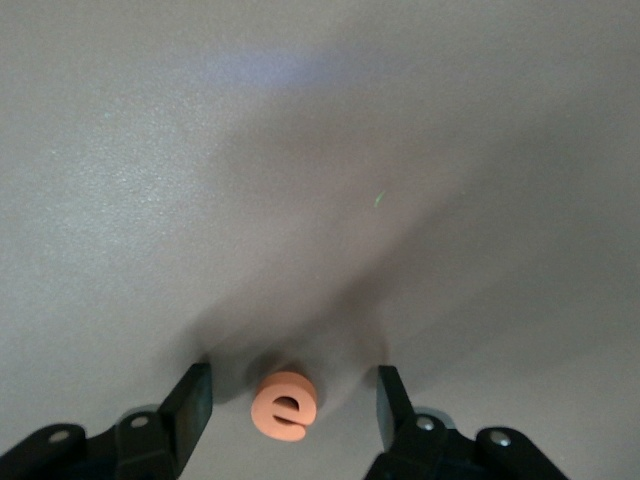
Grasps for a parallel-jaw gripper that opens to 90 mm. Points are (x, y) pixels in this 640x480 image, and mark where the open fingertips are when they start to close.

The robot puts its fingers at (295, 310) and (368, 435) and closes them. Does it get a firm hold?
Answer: No

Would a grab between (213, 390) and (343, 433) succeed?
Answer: Yes

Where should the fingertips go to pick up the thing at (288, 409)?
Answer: [[225, 395], [341, 408]]

